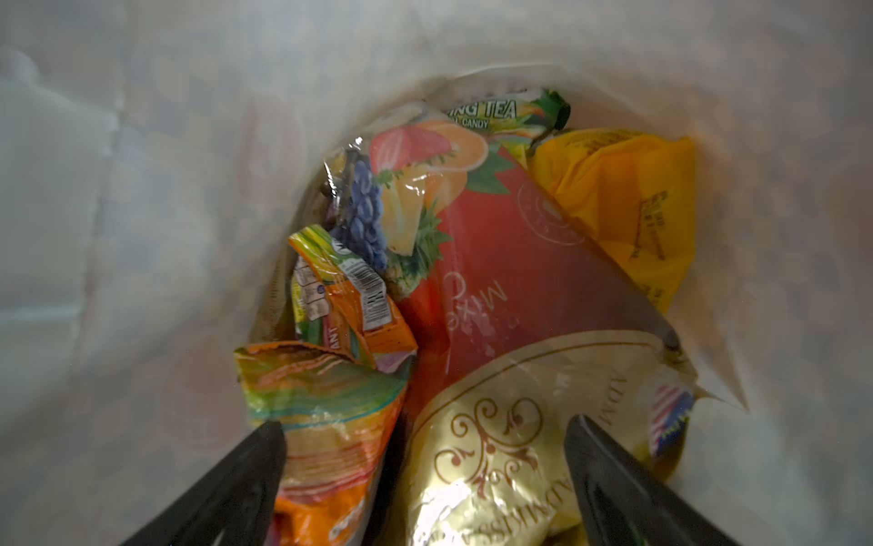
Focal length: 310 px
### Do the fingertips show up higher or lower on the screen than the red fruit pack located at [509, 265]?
lower

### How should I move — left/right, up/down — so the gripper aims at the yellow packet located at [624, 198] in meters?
right: 0.097 and up: 0.047

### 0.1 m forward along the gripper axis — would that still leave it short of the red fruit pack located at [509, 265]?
no

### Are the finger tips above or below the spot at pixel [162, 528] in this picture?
above

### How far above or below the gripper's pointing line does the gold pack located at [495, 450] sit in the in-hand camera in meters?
down: 0.012

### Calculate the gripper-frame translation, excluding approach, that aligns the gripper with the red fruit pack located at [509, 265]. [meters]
right: 0.032 and up: 0.033

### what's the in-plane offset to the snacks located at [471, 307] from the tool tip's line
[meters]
right: 0.017 and up: 0.022

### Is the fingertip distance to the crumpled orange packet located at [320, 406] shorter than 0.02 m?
no

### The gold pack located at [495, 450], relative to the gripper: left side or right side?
right

